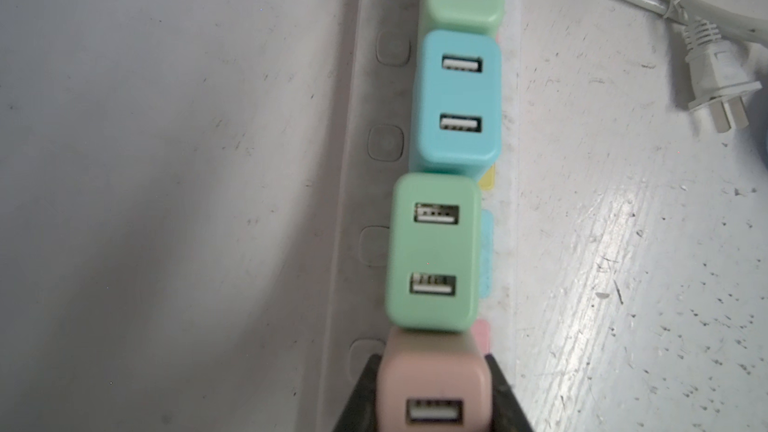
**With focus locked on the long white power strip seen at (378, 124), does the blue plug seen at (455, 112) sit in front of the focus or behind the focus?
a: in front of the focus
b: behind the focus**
a

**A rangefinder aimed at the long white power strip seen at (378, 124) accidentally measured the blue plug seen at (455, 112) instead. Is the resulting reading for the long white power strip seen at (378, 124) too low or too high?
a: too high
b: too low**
b

